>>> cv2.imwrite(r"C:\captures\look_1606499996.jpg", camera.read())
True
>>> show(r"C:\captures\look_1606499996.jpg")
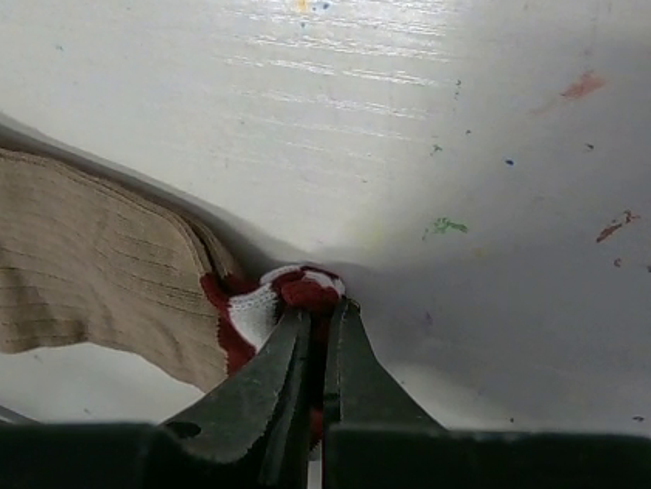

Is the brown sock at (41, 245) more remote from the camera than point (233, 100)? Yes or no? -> Yes
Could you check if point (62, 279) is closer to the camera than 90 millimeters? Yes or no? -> No
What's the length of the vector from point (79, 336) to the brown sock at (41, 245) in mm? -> 42 millimeters
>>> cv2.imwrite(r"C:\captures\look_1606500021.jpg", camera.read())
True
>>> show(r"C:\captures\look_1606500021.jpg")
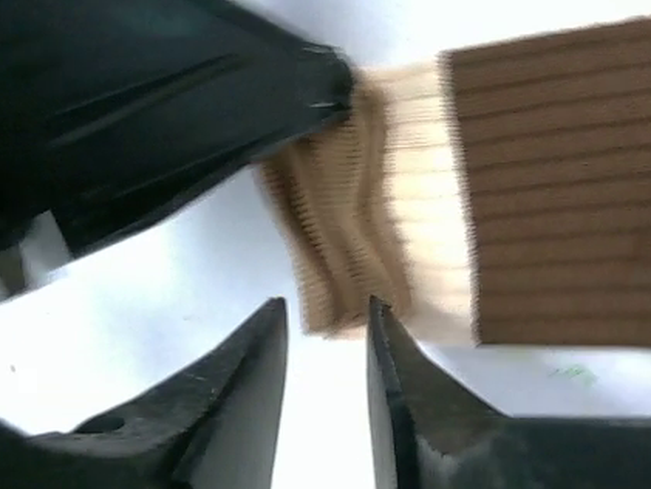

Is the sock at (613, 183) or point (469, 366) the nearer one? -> The sock at (613, 183)
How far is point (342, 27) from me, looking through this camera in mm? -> 167 millimeters
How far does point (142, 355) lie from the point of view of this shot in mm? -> 235 millimeters
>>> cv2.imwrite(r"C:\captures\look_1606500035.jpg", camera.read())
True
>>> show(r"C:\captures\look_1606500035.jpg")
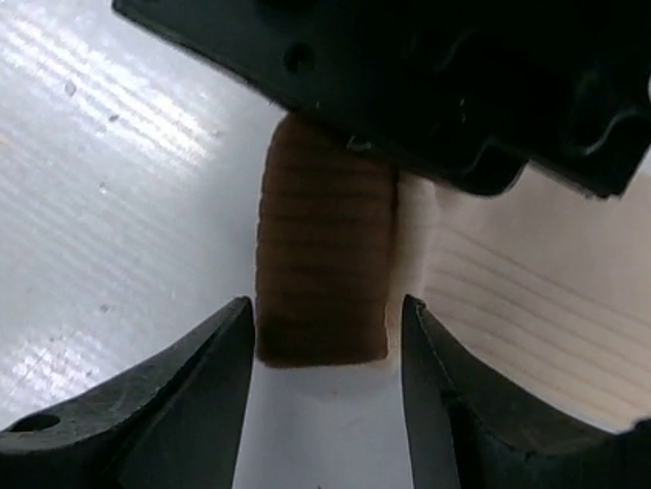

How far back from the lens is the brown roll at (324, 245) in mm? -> 146 millimeters
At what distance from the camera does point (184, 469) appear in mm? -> 91 millimeters
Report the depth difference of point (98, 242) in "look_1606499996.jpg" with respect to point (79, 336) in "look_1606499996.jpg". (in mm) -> -43 millimeters
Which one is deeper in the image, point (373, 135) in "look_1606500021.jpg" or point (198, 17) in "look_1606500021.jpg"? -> Point (373, 135) in "look_1606500021.jpg"
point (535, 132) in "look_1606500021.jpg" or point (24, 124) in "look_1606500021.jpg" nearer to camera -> Point (24, 124) in "look_1606500021.jpg"
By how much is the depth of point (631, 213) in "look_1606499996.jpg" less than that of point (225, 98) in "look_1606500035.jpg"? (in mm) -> 82 millimeters
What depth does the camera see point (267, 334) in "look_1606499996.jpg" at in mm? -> 152 millimeters
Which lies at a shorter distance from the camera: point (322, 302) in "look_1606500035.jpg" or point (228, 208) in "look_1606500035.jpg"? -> Point (322, 302) in "look_1606500035.jpg"
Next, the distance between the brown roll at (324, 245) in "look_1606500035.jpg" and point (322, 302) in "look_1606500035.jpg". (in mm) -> 14 millimeters
